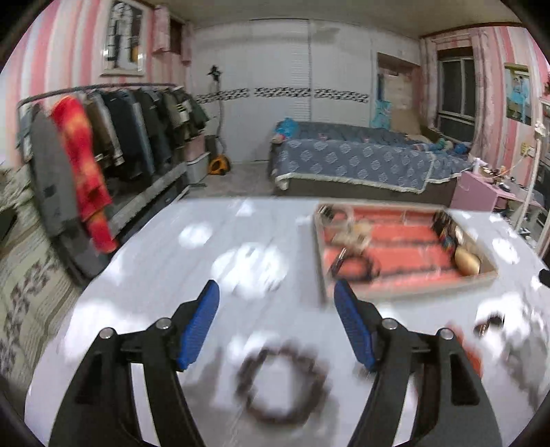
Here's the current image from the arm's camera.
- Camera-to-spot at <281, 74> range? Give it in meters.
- about 2.68 meters
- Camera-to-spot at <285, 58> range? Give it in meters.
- about 2.52 meters
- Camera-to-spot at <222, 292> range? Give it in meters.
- about 0.27 meters
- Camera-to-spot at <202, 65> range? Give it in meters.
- about 2.57 meters
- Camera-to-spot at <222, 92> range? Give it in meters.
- about 2.85 meters
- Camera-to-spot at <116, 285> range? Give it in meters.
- about 0.26 meters
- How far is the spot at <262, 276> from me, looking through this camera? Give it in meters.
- about 0.29 meters
